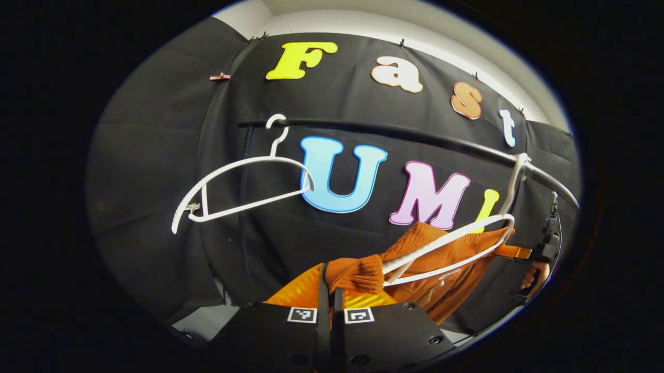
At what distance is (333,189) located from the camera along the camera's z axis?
620 millimetres

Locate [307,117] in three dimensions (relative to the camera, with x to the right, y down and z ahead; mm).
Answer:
(-91, -319, 573)

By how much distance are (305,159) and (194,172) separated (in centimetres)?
58.4

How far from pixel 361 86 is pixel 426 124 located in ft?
1.018

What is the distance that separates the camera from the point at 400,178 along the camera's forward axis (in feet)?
1.924

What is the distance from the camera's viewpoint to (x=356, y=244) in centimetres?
66.0

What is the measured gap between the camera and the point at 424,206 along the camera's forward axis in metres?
0.593

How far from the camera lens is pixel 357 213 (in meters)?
0.628

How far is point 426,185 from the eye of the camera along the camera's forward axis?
567 millimetres

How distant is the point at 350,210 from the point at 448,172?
0.443m

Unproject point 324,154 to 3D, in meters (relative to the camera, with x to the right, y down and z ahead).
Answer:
(-0.022, -0.151, 0.588)

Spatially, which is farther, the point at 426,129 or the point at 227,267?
the point at 227,267

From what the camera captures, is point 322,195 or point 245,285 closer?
point 322,195

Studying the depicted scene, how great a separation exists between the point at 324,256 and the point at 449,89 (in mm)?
1079

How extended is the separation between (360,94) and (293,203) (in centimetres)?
56.2

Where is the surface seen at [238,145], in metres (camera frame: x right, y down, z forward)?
(-0.405, -0.224, 0.624)

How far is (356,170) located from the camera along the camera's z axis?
0.597m

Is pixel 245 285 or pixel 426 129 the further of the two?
pixel 245 285

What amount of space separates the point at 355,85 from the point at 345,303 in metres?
0.717

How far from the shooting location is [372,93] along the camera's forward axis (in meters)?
0.533

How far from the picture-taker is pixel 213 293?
29.20 inches
